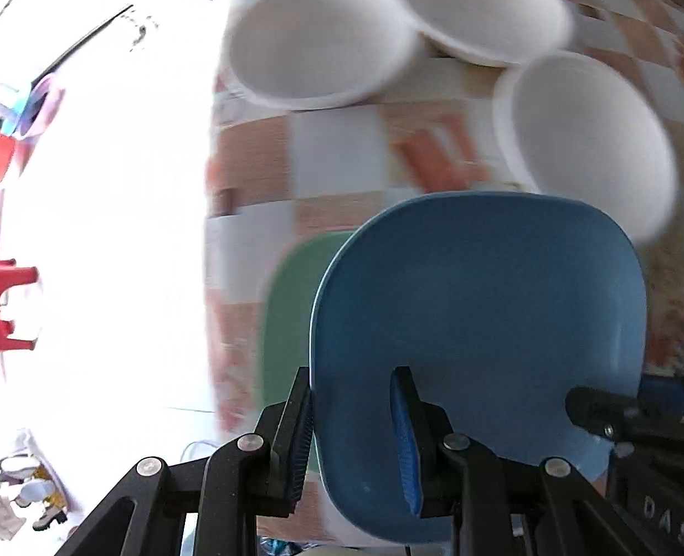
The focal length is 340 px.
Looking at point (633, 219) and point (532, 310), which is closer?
point (532, 310)

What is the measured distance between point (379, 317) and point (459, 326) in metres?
0.029

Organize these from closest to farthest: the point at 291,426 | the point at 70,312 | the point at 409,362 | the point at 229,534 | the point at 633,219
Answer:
the point at 229,534, the point at 291,426, the point at 409,362, the point at 633,219, the point at 70,312

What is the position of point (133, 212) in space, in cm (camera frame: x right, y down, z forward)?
(-39.3, -12.6, 55.1)

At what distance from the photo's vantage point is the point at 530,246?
0.105m

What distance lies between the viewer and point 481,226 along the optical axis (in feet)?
0.339

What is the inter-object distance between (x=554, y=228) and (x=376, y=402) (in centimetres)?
8.7

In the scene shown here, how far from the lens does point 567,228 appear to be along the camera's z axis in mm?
101

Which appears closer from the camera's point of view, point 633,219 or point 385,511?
point 385,511

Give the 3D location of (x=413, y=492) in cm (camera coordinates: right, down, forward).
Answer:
(1.6, 4.9, 6.5)

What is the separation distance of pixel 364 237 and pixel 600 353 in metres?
0.109

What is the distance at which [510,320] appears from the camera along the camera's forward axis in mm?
111

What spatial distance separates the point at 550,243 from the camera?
0.342 feet

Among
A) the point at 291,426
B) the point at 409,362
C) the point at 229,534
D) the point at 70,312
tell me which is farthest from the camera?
the point at 70,312

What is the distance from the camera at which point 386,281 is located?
0.354 feet

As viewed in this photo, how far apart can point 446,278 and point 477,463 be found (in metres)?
0.063

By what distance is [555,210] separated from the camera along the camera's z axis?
0.327ft

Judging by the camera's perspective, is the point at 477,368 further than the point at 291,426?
Yes

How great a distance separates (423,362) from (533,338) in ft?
0.143

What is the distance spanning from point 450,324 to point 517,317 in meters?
0.026

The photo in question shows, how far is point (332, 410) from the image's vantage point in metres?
0.107

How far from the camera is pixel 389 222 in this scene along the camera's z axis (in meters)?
0.103

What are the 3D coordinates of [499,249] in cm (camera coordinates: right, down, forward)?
(5.3, -1.0, 10.6)
